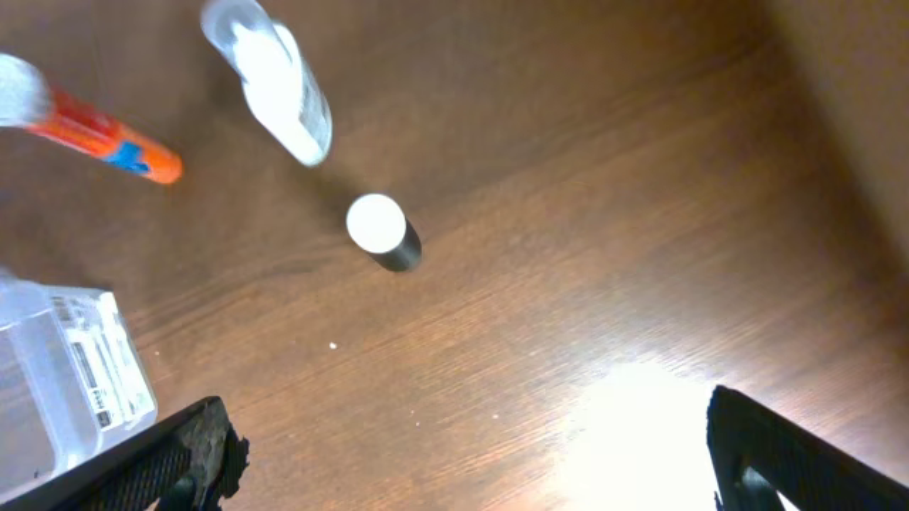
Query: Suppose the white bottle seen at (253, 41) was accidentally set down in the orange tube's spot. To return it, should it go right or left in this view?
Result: right
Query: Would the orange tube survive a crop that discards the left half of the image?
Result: no
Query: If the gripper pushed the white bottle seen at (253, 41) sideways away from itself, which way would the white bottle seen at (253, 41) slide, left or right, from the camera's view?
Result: left
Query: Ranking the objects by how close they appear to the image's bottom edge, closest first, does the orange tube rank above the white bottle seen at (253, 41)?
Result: yes
